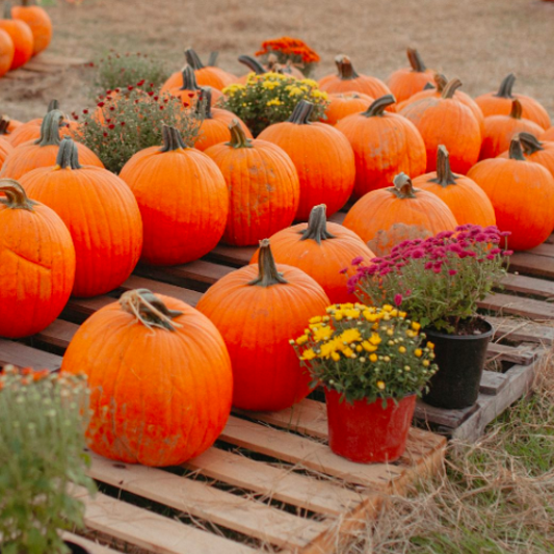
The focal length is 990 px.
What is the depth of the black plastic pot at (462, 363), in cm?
304.7
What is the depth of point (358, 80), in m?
5.480
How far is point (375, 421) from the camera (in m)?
2.820
